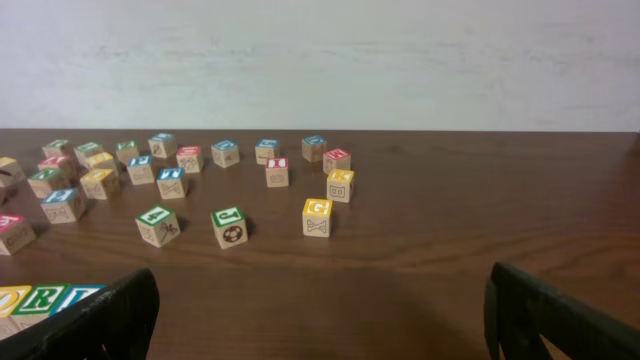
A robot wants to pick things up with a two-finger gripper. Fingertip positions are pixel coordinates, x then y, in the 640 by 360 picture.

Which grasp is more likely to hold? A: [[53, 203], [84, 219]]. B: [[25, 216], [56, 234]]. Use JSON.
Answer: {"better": "A", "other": "slips"}

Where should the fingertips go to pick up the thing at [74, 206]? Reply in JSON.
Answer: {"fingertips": [[42, 214], [89, 209]]}

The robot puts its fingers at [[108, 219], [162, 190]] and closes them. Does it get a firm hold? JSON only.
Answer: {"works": false, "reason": "finger_hits_object"}

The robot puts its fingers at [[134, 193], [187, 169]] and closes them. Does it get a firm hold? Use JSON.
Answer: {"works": false, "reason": "misses"}

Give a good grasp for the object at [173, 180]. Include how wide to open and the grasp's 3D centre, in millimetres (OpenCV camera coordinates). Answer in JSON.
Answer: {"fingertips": [[154, 190], [195, 187]], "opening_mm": 53, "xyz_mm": [-190, 14, 435]}

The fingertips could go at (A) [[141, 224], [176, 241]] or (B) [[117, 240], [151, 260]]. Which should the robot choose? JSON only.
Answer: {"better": "A", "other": "misses"}

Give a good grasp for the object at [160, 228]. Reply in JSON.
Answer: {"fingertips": [[130, 252], [188, 214]]}

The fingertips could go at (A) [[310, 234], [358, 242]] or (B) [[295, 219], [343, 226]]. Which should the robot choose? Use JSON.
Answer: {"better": "B", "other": "finger_hits_object"}

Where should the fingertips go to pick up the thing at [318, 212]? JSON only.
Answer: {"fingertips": [[296, 221], [341, 226]]}

